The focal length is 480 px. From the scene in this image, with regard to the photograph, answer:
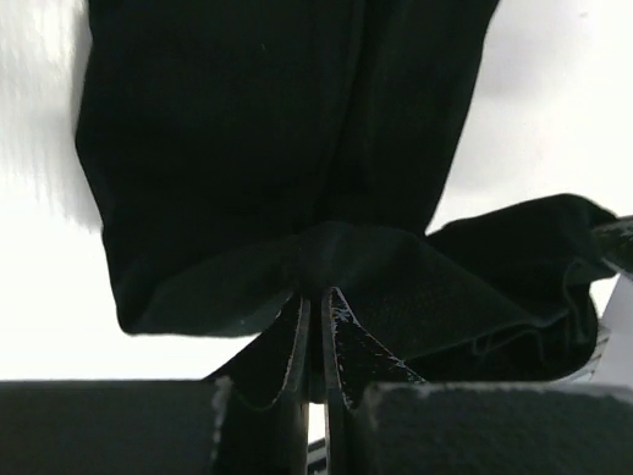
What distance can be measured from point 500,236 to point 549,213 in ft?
0.083

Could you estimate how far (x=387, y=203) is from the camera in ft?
1.019

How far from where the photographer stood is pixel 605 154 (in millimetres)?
461

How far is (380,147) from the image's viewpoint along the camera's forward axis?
292 mm

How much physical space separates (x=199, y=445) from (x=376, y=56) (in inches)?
10.11

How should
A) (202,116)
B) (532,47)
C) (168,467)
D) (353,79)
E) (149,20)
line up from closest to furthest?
(168,467)
(149,20)
(202,116)
(353,79)
(532,47)

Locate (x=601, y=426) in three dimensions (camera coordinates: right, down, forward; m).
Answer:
(0.019, 0.013, 0.031)

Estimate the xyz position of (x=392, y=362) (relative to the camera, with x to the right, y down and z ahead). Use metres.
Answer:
(0.014, 0.023, 0.086)

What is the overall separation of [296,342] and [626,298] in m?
0.740

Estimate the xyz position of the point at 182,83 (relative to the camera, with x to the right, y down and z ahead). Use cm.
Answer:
(-5.9, -6.8, 21.3)

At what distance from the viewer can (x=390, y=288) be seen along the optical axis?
7.01 inches

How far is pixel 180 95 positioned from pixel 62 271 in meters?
0.097

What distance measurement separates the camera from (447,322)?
17.7 centimetres

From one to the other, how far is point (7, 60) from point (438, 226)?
283mm

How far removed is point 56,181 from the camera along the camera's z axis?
0.667ft

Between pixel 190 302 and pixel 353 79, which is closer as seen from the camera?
pixel 190 302

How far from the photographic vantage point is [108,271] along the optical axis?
0.761 ft

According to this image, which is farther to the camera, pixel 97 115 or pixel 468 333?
pixel 97 115

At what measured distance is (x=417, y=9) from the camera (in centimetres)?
26.2

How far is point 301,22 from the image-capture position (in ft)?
0.751

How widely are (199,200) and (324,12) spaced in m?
0.110

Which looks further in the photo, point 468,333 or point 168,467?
point 468,333

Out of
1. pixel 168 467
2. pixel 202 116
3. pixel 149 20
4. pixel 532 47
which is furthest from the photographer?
pixel 532 47
